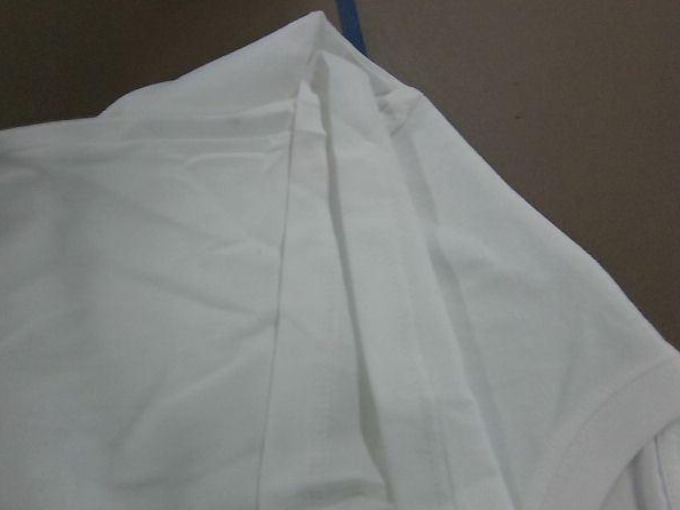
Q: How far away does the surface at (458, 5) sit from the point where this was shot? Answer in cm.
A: 28.4
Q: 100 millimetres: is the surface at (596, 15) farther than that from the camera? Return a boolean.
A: True
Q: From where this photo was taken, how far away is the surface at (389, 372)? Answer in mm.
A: 202
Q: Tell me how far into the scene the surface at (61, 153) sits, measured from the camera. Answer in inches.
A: 8.8
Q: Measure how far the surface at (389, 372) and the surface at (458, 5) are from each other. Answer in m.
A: 0.204
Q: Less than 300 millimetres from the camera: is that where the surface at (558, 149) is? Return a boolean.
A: True
